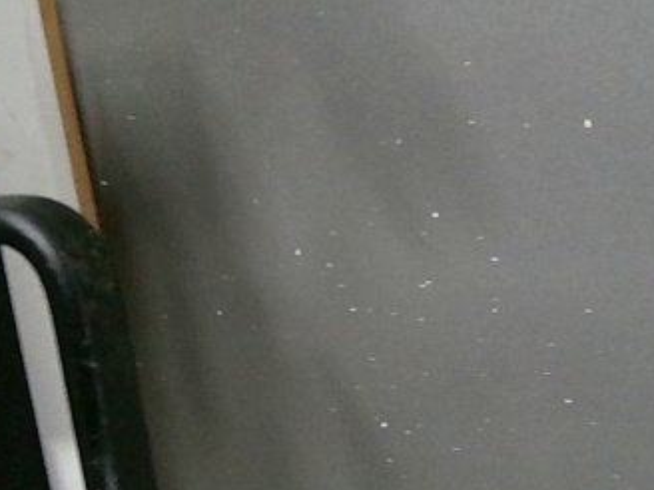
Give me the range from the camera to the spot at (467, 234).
26.8 cm.

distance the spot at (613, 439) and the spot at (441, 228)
9.6 cm.

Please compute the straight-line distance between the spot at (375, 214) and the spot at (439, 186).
2.6 cm.

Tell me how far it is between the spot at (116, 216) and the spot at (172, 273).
3.2 cm.

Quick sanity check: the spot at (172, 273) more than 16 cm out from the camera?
Yes.

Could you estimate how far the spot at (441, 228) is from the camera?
27.1 cm.

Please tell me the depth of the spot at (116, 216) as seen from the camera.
31.6 cm.

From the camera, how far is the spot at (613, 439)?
26.2 cm.

